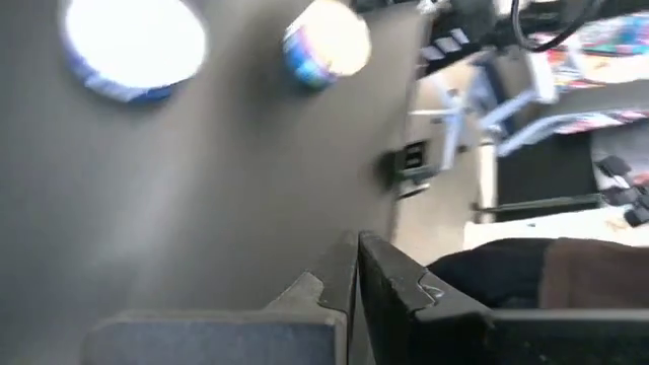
Depth comparison of the point at <45, 195> and the point at <545, 225>: the farther is the point at <545, 225>.
The point at <208, 74> and the point at <297, 237> are 7 in apart.
From the viewpoint of this photo, the point at <297, 237> is 13 in away.
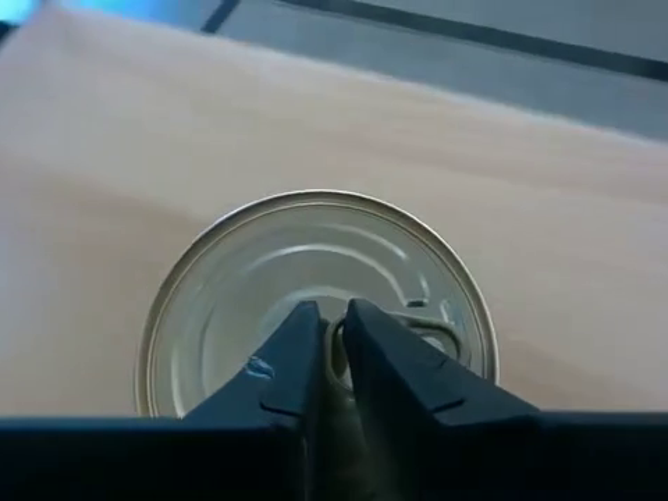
Depth comparison of the point at <183, 174> and the point at <414, 279>: the farther is the point at <183, 174>.
The point at <123, 54> and the point at <613, 270> are 9 in apart.
From the viewpoint of this photo, the point at <123, 54> is 8 in away.
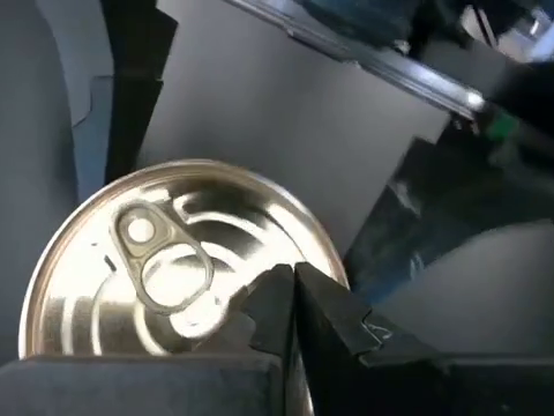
Depth comparison of the point at <260, 34> and the point at <62, 209>: the farther is the point at <260, 34>.
The point at <62, 209> and the point at <261, 90> are 4 in apart.
From the viewpoint of this photo, the point at <332, 102> is 8 in away.
